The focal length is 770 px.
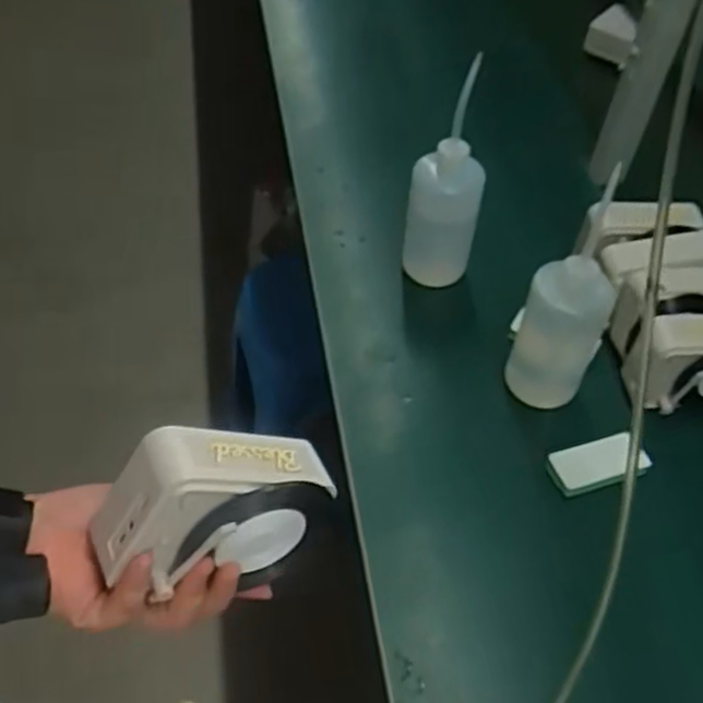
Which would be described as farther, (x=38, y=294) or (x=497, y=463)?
(x=38, y=294)

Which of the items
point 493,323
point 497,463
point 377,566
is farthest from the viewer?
point 493,323

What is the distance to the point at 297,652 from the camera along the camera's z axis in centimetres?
68.6

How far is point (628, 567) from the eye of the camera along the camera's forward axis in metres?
0.706

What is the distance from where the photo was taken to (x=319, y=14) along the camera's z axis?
4.256ft

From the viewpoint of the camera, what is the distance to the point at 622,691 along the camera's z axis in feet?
2.170

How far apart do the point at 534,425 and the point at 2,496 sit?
49.6 cm

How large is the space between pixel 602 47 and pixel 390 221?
20.36 inches

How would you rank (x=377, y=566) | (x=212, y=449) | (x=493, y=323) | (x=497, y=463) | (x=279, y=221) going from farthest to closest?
1. (x=279, y=221)
2. (x=493, y=323)
3. (x=497, y=463)
4. (x=377, y=566)
5. (x=212, y=449)

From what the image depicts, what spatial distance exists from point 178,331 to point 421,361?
3.093ft

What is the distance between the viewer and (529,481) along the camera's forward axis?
0.718m

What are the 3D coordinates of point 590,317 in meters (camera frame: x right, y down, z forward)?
(0.214, -0.031, 0.692)

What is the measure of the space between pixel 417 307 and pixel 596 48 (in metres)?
0.609

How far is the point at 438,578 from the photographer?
664mm

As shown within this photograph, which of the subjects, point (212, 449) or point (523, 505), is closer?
point (212, 449)

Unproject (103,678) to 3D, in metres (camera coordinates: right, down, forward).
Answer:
(-0.217, 0.285, 0.662)

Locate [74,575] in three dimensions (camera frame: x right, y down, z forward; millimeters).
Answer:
(-164, 133, 450)

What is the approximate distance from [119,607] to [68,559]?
0.048 m

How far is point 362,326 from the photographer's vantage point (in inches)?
33.07

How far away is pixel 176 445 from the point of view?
16.79 inches

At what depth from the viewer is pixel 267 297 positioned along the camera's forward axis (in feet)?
4.191

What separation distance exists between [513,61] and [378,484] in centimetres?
81.4

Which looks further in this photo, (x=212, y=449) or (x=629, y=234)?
(x=629, y=234)
